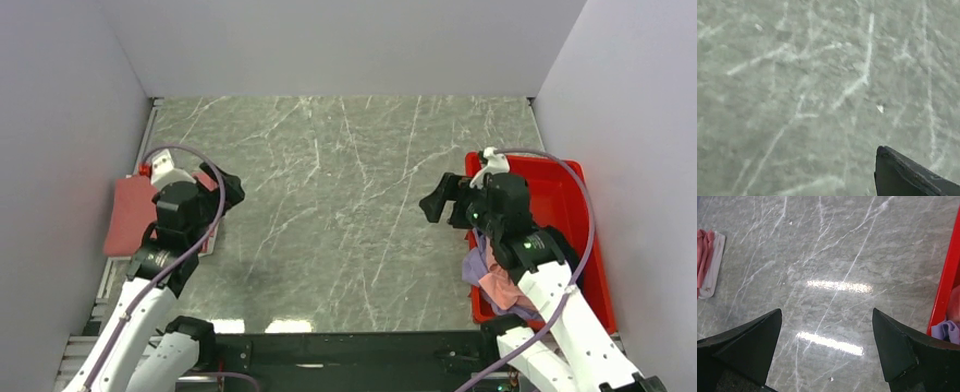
Work out how far the spot at pixel (916, 123) is from the camera's viewpoint.

The picture puts the spot at pixel (916, 123) at a depth of 0.503 m.

Quick one: depth of the spot at pixel (886, 176)?

The distance from the camera to the spot at pixel (886, 176) is 0.137 m.

Can you see whether the spot at pixel (763, 138) or the spot at pixel (939, 83) is farther from the camera?

Of the spot at pixel (763, 138) and the spot at pixel (939, 83), the more distant from the viewpoint is the spot at pixel (939, 83).

Judge whether the spot at pixel (953, 157) lies more than 1 m away from the camera.

Nope.

What is the depth value of the spot at pixel (857, 1)?

Looking through the camera, the spot at pixel (857, 1) is about 0.497 m away.

What is the Euclidean distance between the spot at pixel (904, 5) and the spot at pixel (886, 176)?

From the spot at pixel (904, 5) to the spot at pixel (886, 176) it is 0.451 m.

